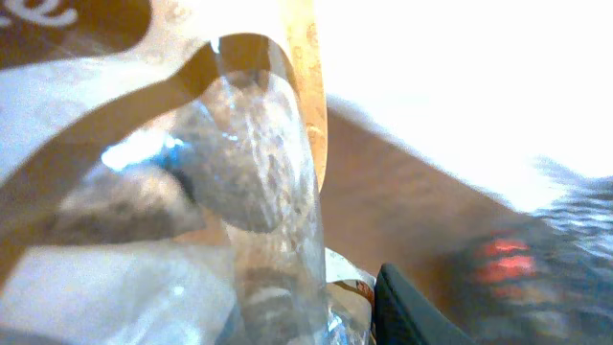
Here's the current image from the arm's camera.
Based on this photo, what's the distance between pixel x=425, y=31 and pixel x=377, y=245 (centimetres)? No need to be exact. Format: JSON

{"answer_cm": 31}

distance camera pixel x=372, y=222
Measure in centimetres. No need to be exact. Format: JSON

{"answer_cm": 49}

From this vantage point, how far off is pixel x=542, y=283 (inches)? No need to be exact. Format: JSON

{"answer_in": 19}

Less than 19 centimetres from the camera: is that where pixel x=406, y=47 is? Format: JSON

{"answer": false}

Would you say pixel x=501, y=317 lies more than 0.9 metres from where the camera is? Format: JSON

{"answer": false}

